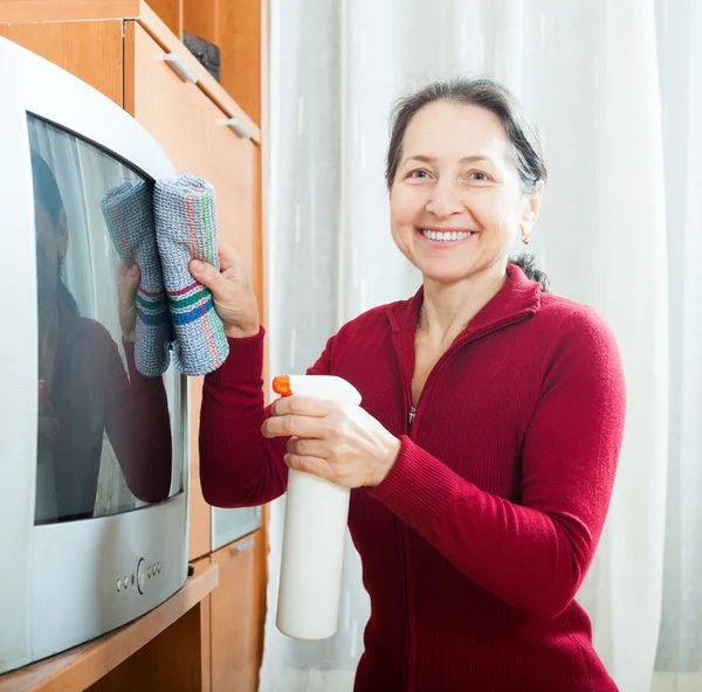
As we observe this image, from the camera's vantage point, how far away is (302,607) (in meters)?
0.77

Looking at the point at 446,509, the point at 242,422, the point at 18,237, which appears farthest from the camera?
the point at 242,422

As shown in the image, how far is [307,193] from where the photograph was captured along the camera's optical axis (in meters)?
2.10

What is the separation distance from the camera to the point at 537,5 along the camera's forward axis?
2018mm

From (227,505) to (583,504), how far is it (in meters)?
0.48

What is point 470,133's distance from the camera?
1030 mm

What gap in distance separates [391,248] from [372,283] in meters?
0.11

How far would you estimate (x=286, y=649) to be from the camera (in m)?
2.03

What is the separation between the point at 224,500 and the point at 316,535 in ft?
1.07

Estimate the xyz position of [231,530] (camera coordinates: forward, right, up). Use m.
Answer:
(1.69, -0.26, -0.40)

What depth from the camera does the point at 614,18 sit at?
1.94 m

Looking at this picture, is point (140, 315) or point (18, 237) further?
point (140, 315)

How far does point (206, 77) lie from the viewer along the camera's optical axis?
151cm

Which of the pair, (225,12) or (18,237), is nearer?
(18,237)

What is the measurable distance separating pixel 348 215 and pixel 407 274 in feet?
0.72

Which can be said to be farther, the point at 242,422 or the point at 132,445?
the point at 242,422

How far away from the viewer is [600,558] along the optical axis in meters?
1.94

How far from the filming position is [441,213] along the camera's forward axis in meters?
1.03

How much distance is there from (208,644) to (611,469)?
92cm

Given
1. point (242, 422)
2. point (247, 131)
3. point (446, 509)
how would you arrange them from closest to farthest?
point (446, 509) → point (242, 422) → point (247, 131)

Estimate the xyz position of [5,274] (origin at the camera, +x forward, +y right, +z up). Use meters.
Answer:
(0.60, -0.26, 0.06)

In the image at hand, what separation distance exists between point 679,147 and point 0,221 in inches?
71.2

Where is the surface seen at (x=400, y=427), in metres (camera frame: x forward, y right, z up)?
(1.02, 0.07, -0.11)
